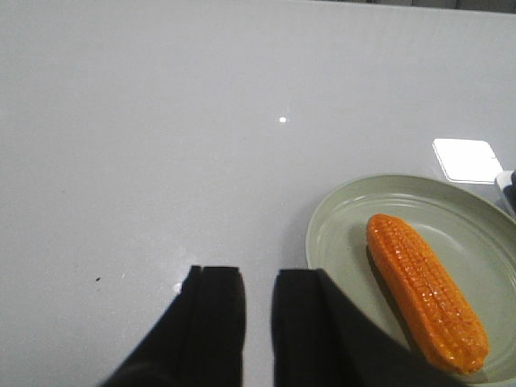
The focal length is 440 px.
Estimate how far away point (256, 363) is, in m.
0.310
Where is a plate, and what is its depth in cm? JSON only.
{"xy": [494, 260], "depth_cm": 38.1}
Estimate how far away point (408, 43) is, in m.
0.660
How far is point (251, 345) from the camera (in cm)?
31.8
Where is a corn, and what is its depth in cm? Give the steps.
Pixel: (445, 329)
Endpoints: (375, 214), (472, 372)
Apparent size = √((472 - 375)² + (372 - 214)²) = 185 px
Real size ≈ 13.3 cm
Distance from the camera = focal length × real size / apparent size = 440 × 13.3 / 185 = 31.6 cm
